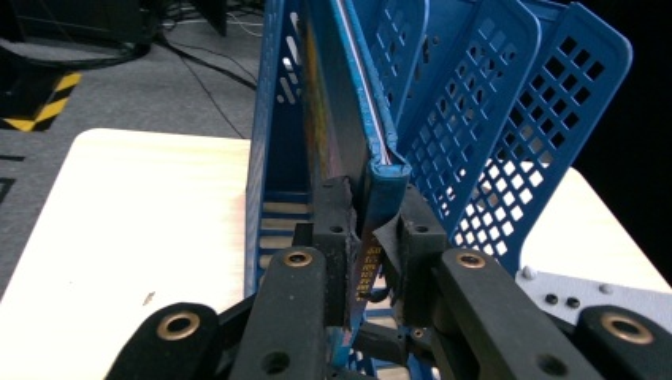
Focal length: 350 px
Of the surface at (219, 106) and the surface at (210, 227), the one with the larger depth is the surface at (219, 106).
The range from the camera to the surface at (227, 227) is 377 millimeters.
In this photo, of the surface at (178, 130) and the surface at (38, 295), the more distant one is the surface at (178, 130).
